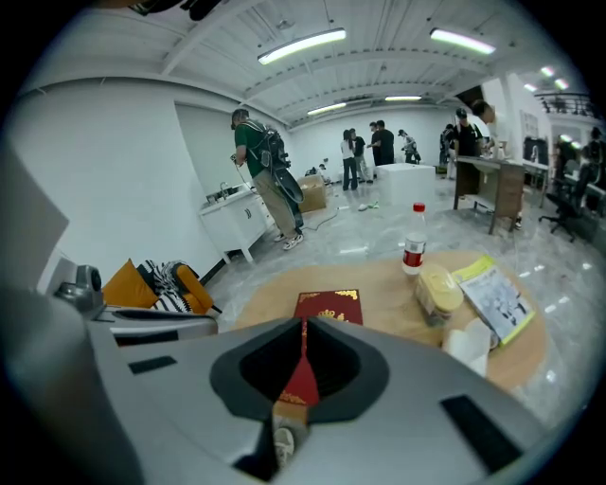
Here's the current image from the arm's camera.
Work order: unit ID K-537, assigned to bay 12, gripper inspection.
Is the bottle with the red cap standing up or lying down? The bottle is standing upright.
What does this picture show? It shows a gripper's view of a wooden table with a few items on it, in a large white workspace where several people are standing.
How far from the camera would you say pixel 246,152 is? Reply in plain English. The depth is 1.22 meters.
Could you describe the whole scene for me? This is a wide, fisheye view of a bright white room with a shiny grey floor and long ceiling lights. In front is a rounded wooden tabletop holding a red item with gold decoration, a bottle, a tub and a yellow and white packet. Farther back, a person with a backpack stands by a white cabinet, and several other people are gathered around the room.
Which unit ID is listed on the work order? K-537
